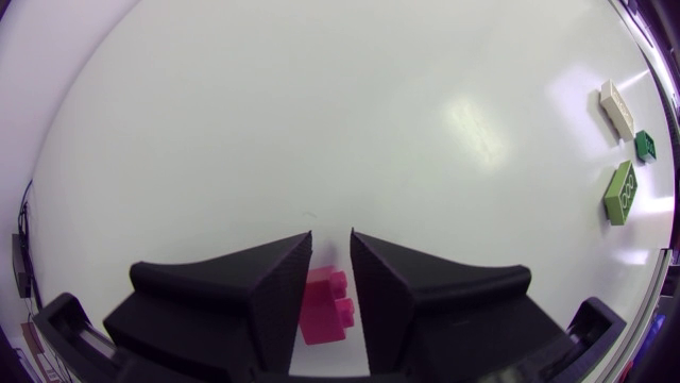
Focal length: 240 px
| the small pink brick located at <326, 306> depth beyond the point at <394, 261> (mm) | 29 |
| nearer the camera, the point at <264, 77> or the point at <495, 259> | point at <495, 259> |
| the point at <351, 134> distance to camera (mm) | 137 |
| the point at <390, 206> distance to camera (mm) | 128 |
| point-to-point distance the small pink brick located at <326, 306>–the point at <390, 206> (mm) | 63 |
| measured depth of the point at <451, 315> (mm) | 39 |
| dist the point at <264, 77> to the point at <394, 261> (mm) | 140 |
